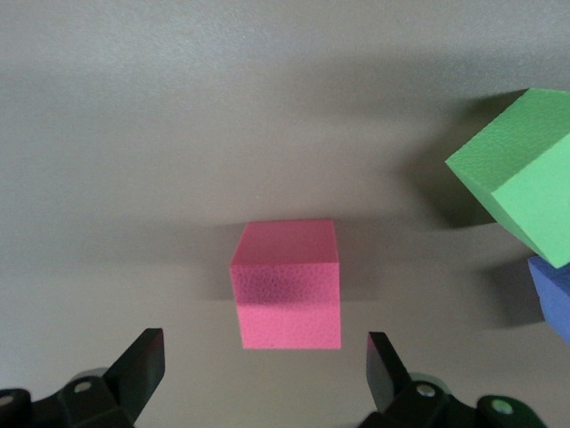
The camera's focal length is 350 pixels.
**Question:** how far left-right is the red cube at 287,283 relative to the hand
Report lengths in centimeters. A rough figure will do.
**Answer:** 1 cm right.

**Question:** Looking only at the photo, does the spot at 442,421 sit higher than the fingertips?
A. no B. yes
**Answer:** A

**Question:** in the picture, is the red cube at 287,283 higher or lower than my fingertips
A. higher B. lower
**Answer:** A

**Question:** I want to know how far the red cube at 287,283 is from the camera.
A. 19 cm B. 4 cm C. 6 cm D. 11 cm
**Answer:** A

